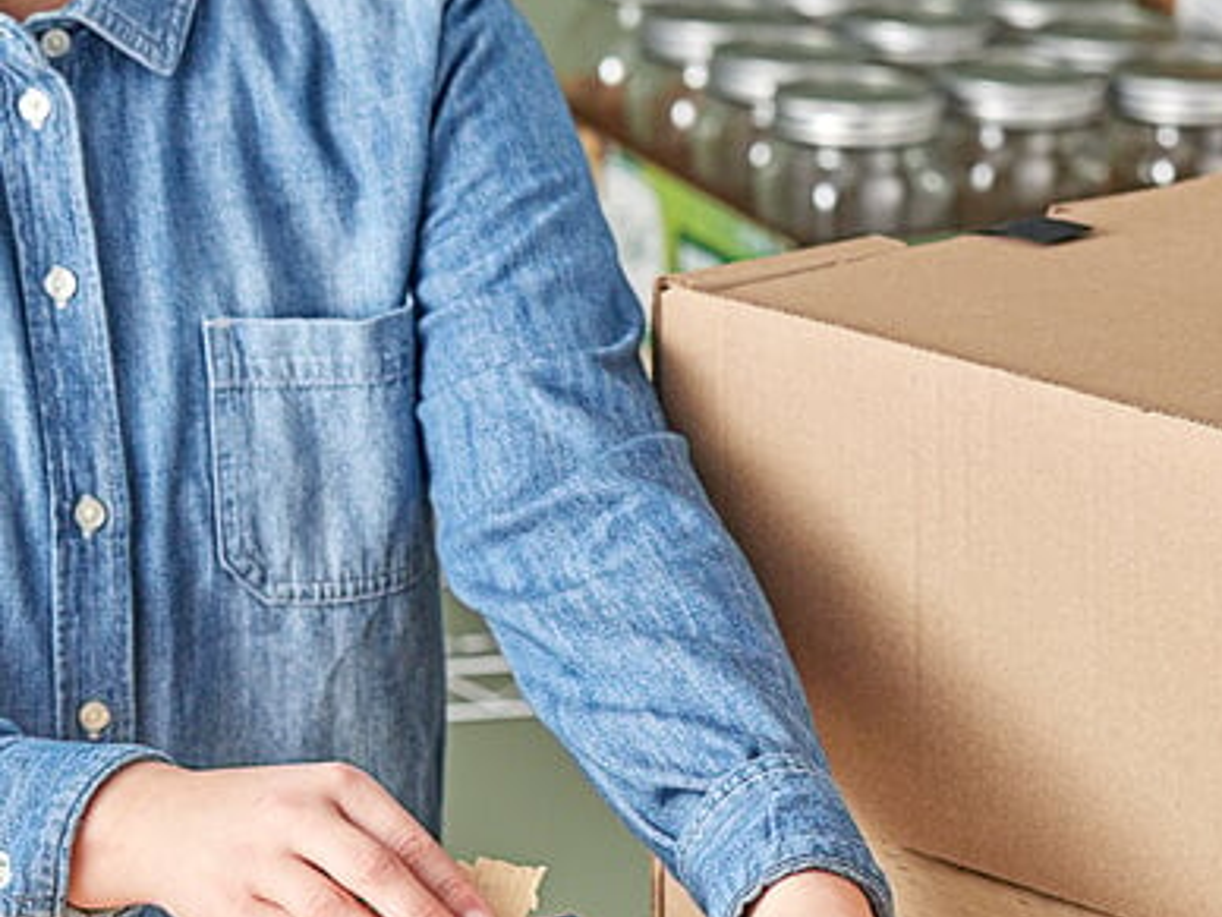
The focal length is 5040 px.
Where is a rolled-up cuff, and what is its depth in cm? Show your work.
Pixel: (773, 849)
Endpoints: (688, 887), (851, 817)
Apparent size = √((851 - 688)² + (887 - 817)²) = 177 px
Actual size ≈ 7.2 cm
Distance from the camera = focal length × actual size / apparent size = 5040 × 7.2 / 177 = 205.0 cm
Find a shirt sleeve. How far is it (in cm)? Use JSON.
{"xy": [593, 499], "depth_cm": 216.1}
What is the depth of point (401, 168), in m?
2.343
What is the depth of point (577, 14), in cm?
405.4
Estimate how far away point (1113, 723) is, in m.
1.985
